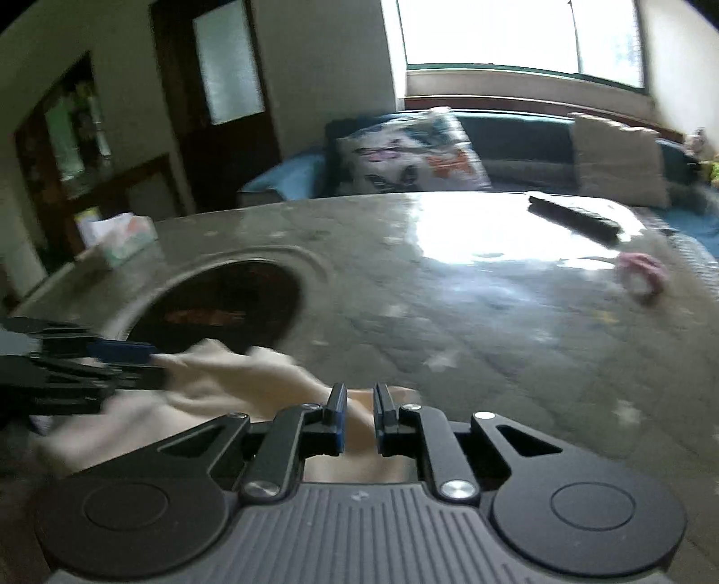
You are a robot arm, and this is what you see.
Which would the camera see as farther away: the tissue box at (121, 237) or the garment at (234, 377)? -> the tissue box
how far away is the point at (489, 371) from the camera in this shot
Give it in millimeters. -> 223 mm
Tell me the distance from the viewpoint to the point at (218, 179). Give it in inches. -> 92.3 in
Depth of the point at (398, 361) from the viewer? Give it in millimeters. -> 245 mm
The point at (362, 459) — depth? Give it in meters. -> 0.159 m
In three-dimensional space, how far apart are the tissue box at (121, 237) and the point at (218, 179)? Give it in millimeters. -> 2150 mm
